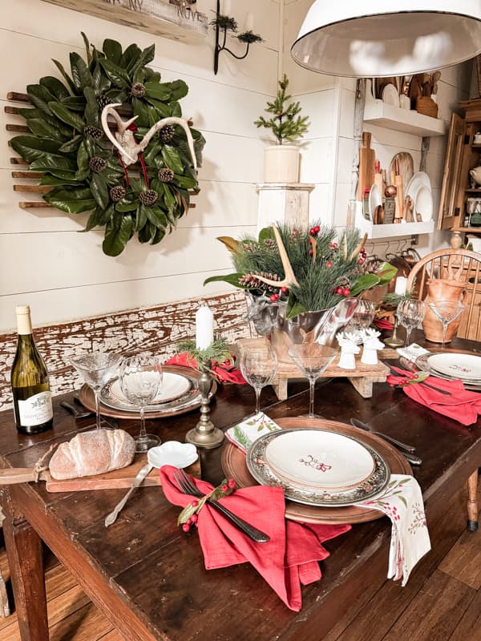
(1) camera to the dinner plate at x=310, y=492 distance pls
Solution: 1.14 m.
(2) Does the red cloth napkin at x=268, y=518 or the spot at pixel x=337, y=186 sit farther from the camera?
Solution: The spot at pixel x=337, y=186.
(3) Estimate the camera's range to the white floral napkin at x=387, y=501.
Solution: 1.12 m.
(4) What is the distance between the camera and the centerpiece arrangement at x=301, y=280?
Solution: 1.49 m.
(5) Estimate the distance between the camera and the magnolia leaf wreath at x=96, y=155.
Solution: 2.08 m.
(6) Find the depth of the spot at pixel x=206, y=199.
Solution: 2.66 m.
